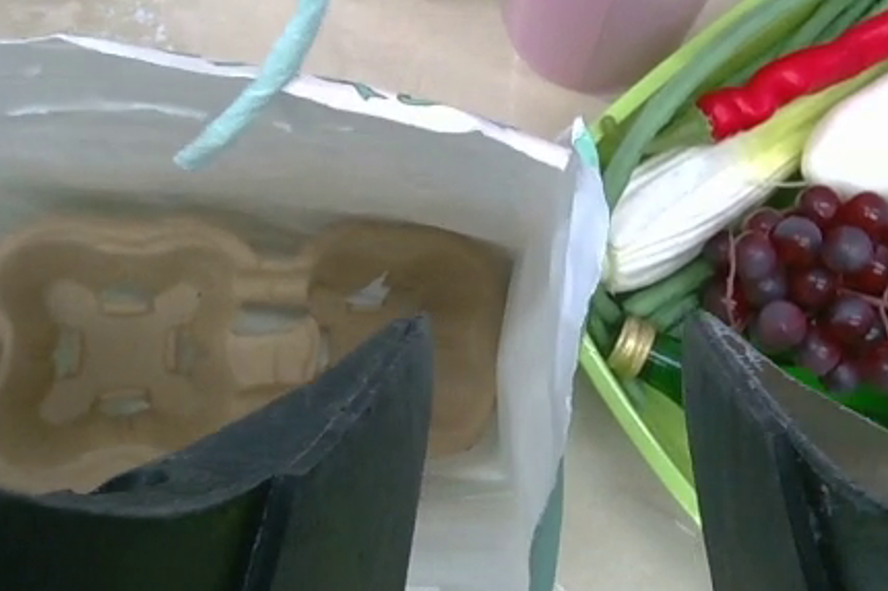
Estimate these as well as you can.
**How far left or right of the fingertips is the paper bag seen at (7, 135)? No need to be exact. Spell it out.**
fifteen centimetres left

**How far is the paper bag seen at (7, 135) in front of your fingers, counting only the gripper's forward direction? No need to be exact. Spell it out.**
eight centimetres

